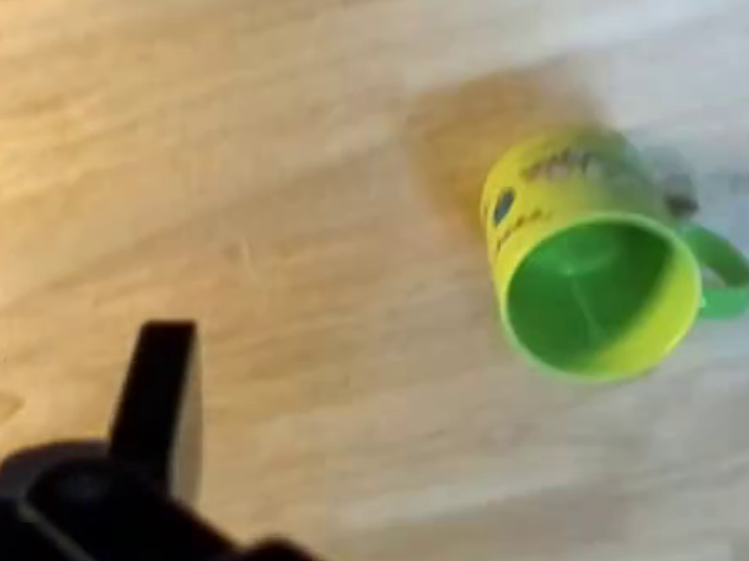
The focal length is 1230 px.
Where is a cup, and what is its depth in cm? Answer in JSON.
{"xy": [608, 269], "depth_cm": 60.9}
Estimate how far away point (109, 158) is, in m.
0.606
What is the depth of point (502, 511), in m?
0.705
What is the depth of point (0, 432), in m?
0.686
